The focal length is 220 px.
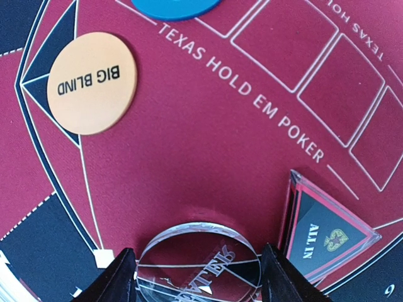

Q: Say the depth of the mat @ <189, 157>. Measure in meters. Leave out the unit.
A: 0.091
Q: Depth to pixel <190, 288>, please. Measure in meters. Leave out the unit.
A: 0.080
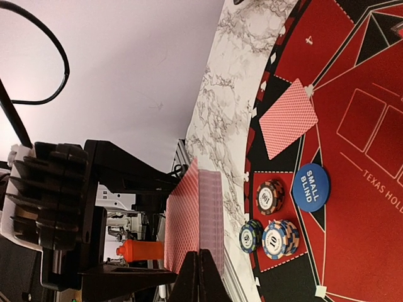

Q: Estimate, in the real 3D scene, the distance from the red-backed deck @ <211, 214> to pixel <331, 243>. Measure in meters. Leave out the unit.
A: 0.135
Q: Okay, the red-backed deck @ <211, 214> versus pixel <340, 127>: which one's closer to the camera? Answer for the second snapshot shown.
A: red-backed deck @ <211, 214>
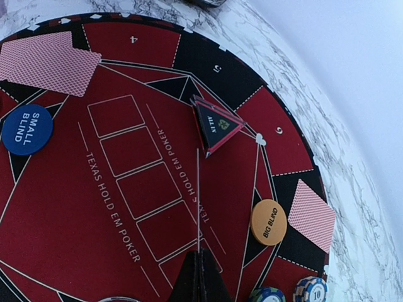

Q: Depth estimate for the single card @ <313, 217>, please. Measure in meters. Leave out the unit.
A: 0.237
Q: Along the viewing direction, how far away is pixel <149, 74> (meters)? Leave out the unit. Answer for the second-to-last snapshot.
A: 0.566
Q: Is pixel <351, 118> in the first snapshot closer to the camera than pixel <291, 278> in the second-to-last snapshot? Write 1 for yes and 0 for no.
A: 1
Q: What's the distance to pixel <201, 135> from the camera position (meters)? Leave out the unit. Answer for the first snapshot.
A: 0.090
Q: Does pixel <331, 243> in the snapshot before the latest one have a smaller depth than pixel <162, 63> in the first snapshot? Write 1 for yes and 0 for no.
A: 0
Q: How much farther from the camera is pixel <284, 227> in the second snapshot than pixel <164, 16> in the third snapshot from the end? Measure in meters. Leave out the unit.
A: 0.119
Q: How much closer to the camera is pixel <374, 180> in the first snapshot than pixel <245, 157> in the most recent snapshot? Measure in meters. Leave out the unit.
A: 0.144
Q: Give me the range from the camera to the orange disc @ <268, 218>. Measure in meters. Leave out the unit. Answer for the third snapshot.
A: 0.204
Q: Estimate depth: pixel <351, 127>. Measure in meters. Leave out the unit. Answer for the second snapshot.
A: 0.156
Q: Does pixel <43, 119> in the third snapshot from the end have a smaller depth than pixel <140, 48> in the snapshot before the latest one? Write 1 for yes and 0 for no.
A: 1
